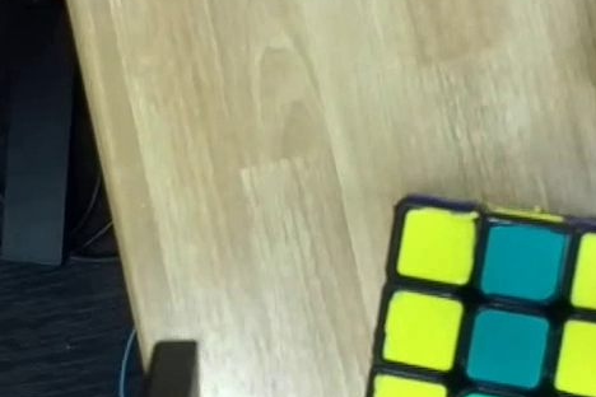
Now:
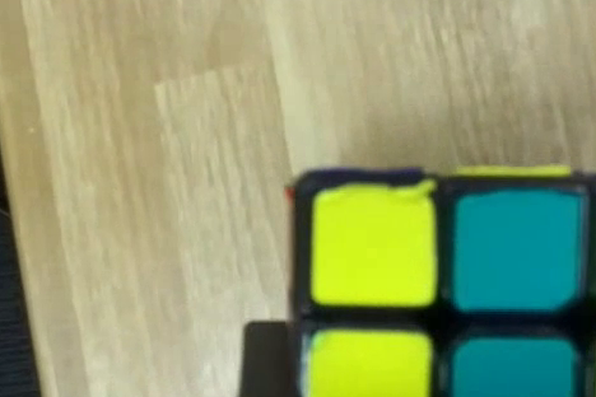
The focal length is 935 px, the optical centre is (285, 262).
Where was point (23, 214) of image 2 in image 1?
[136, 268]
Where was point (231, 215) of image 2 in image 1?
[302, 265]
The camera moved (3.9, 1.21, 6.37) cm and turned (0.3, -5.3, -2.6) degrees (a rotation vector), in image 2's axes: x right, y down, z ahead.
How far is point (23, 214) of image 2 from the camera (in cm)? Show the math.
Match in image 1: (136, 268)
Lens distortion: small
Without the rotation = (136, 268) rotated by (-0.3, 5.3, 2.6) degrees = (223, 268)
Disparity in x = 223 - 23 = 200 px
Pixels from centre = 223 - 285 = -62 px
Depth = (focal length * move right - pixels from centre * move ahead) / disparity = (935 * 3.9 - (-62) * 6.37) / 200 = (3646.5 - (-394.94)) / 200 = 4041.44 / 200 = 20.2 cm
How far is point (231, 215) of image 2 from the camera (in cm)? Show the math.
Match in image 1: (302, 265)
Lens distortion: small
Without the rotation = (302, 265) rotated by (-0.3, 5.3, 2.6) degrees = (389, 273)
Disparity in x = 389 - 231 = 158 px
Pixels from centre = 389 - 285 = 104 px
Depth = (focal length * move right - pixels from centre * move ahead) / disparity = (935 * 3.9 - 104 * 6.37) / 158 = (3646.5 - 662.48) / 158 = 2984.02 / 158 = 18.9 cm
